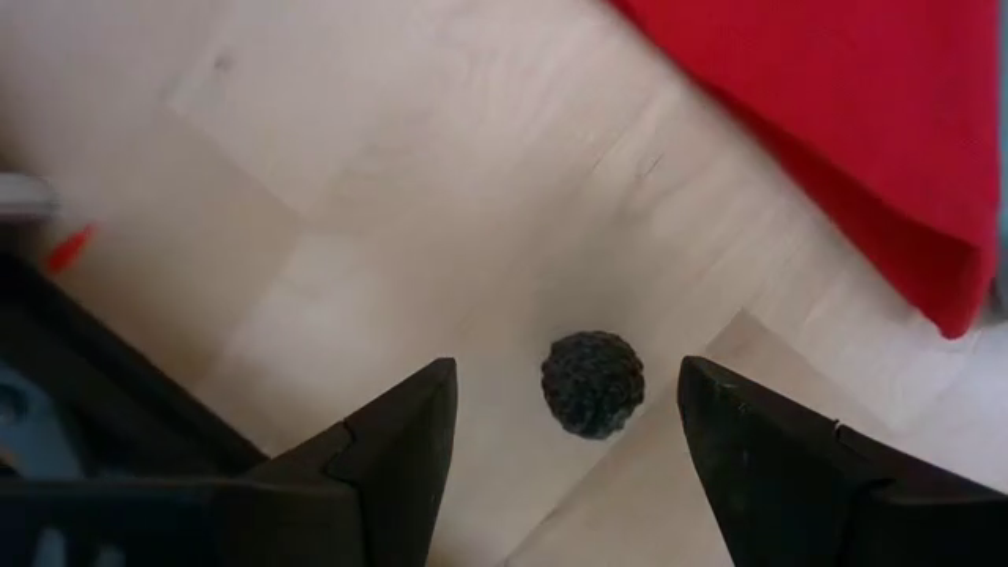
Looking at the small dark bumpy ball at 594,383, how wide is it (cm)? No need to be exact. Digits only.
2

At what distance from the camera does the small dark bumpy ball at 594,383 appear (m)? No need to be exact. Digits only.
0.11

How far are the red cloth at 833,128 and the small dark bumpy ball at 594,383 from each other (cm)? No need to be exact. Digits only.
7

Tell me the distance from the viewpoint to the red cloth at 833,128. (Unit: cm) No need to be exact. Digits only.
10

